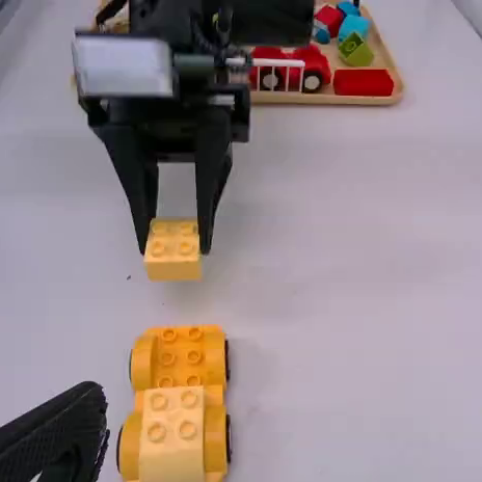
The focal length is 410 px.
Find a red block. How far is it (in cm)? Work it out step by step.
Pixel: (365, 84)
Edges: (333, 83), (394, 83)
Size in the image = 394 - 333 = 61 px
Physical size ≈ 7.0 cm
Depth = focal length * physical size / size in the image = 410 * 7.0 / 61 = 47.0 cm
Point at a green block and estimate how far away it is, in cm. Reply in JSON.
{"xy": [356, 50], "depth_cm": 50.9}
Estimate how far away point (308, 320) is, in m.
0.304
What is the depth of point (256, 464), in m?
0.242
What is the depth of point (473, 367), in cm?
29.3
